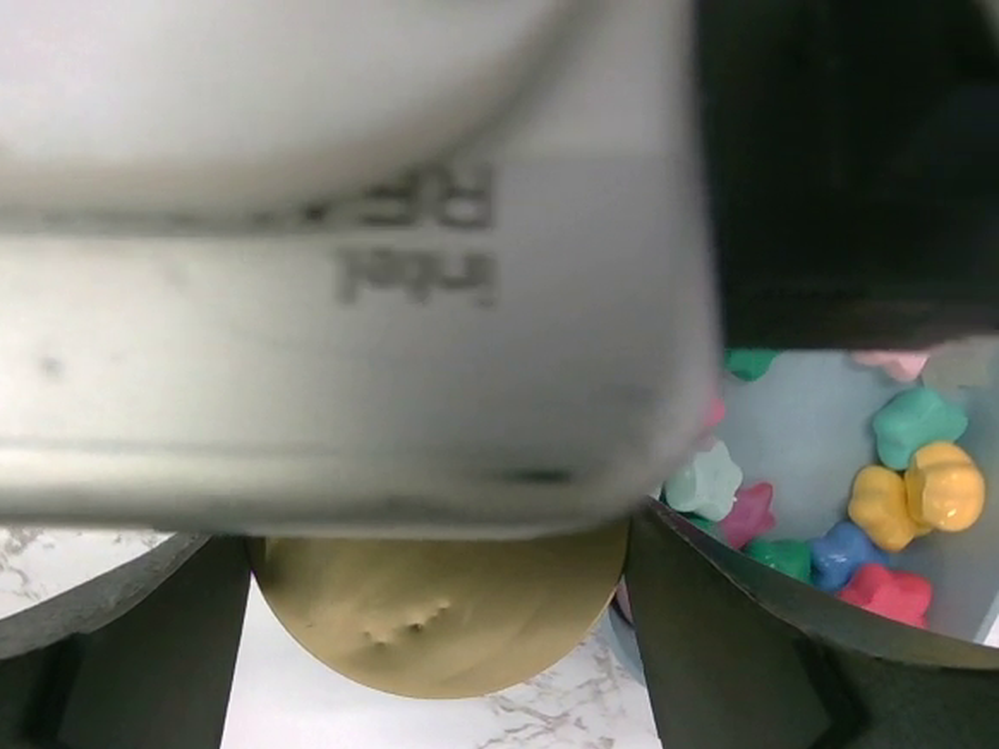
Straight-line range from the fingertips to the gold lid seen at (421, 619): 2.4 cm.
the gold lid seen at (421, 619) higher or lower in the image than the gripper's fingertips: Lower.
